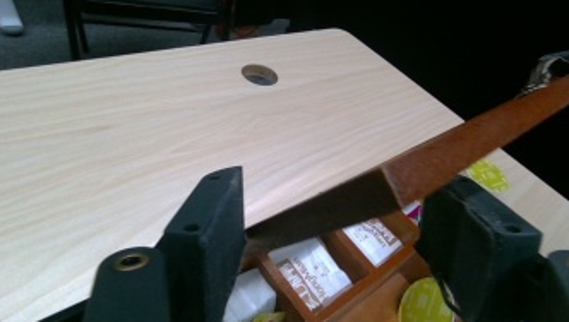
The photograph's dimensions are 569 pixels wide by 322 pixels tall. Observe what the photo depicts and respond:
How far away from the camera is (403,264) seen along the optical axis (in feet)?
1.014

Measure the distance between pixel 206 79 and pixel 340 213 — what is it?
41.7 centimetres

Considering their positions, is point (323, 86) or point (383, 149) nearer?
point (383, 149)

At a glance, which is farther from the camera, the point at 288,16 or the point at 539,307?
the point at 288,16

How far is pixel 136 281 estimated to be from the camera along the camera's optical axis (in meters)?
0.063

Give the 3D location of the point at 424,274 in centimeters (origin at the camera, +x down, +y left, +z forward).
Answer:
(9.8, -12.0, 30.8)

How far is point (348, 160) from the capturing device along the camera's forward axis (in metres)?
0.426

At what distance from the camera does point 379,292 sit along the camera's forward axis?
0.998ft

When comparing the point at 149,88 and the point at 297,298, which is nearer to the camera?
the point at 297,298

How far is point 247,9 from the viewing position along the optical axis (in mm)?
1692

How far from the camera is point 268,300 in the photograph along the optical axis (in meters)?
0.234

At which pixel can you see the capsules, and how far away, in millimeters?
(425, 310), 269 millimeters

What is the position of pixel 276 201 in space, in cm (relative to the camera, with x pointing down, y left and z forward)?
(3.9, 0.7, 35.5)

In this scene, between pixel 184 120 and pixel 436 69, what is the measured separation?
86.5 cm

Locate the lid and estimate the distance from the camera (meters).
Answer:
(489, 134), 0.092 meters

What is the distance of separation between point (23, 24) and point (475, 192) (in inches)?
69.26

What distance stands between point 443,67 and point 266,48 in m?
0.666

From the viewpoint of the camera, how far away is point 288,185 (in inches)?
14.69

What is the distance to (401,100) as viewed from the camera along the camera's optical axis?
55.6 centimetres
